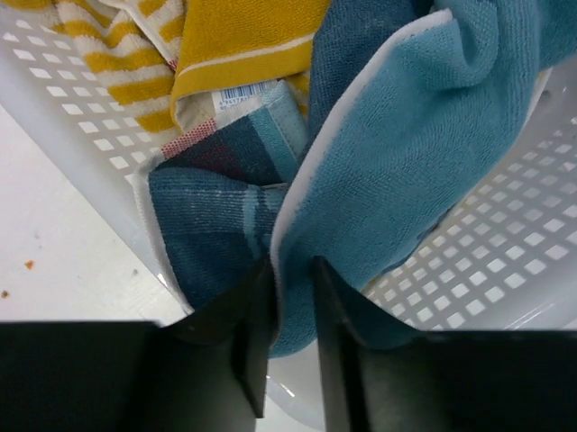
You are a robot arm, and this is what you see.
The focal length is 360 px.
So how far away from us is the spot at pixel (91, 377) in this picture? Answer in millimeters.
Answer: 31 millimeters
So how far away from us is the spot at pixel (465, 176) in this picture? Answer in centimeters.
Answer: 15.2 centimeters
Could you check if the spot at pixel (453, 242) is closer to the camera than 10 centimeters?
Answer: No
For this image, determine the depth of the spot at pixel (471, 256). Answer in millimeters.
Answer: 184 millimeters
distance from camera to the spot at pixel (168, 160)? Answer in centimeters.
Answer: 16.5 centimeters
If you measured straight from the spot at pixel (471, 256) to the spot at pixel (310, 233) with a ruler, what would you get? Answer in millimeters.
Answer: 102 millimeters
